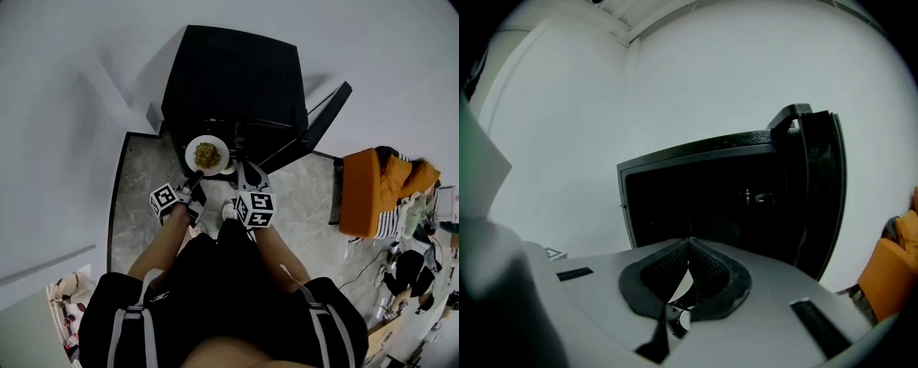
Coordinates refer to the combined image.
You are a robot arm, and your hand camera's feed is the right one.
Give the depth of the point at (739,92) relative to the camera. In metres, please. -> It's about 0.388 metres away.
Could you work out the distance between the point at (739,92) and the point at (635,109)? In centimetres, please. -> Estimated: 70.3 centimetres.
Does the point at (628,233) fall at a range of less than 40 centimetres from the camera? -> Yep.
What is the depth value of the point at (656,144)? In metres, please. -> It's 0.621 metres away.
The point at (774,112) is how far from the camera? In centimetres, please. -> 33.6 centimetres from the camera.
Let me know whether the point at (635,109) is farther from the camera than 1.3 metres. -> Nope.
